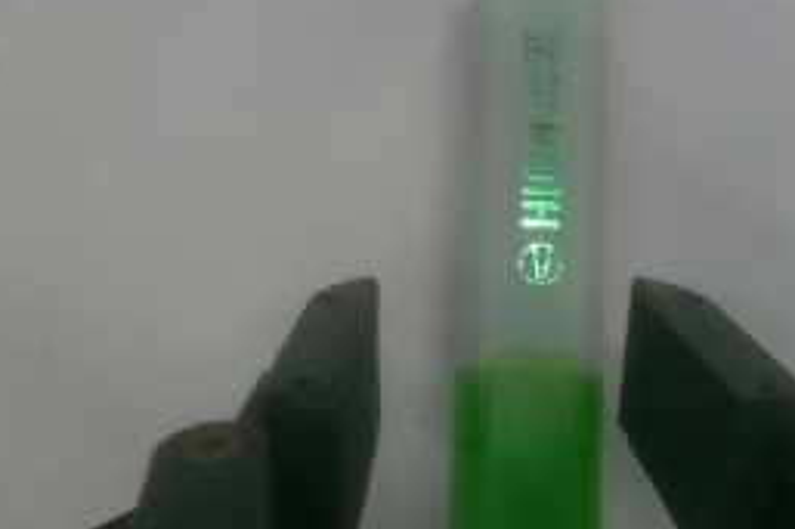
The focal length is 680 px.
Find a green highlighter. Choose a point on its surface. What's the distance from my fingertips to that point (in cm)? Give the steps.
Where the fingertips would meet: pixel (494, 324), depth ≈ 11.2 cm
Green highlighter: pixel (527, 425), depth ≈ 10.6 cm
Forward = object depth − fingertip depth = 10.6 − 11.2 = -0.6 cm
Right of the fingertips ≈ 0.5 cm
Down from the fingertips ≈ 1.6 cm
Total distance = √(forward² + right² + down²) = √((-0.6)² + 0.5² + 1.6²) = 1.8 cm
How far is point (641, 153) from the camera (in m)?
0.13
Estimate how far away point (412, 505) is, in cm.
11.8
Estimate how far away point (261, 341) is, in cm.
12.4
